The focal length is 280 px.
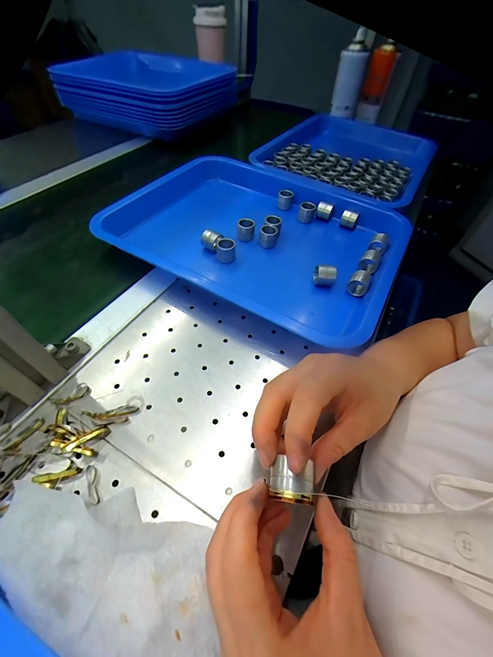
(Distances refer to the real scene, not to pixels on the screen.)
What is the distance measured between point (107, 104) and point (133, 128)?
0.07m

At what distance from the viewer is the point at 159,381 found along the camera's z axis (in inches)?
10.64

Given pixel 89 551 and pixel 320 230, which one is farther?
pixel 320 230

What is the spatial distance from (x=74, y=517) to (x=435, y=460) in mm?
248

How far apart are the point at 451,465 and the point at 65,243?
1.664ft

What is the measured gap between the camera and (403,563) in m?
0.16

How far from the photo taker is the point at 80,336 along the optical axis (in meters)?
0.29

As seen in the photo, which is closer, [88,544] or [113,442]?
[88,544]

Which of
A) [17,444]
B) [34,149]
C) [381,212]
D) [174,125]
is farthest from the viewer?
[34,149]

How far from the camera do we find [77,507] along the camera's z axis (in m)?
0.20

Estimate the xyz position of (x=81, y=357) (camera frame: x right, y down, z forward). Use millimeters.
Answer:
(-167, 29, 279)

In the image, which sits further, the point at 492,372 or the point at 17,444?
the point at 17,444

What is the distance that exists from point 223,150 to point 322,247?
56.1 cm

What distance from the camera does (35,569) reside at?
173 millimetres

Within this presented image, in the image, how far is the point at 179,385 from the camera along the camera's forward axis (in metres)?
0.27

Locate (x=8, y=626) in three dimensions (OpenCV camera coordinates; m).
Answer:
(-0.125, 0.156, 0.145)

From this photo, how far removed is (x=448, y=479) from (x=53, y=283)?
0.43m

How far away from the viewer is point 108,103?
615mm

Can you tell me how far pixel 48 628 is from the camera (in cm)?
15.7

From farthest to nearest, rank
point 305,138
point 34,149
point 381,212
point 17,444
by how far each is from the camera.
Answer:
1. point 305,138
2. point 34,149
3. point 381,212
4. point 17,444

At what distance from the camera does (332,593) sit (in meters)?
0.13

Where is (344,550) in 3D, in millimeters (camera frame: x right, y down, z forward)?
(50, 113, 140)

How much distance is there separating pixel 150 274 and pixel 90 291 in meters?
0.08
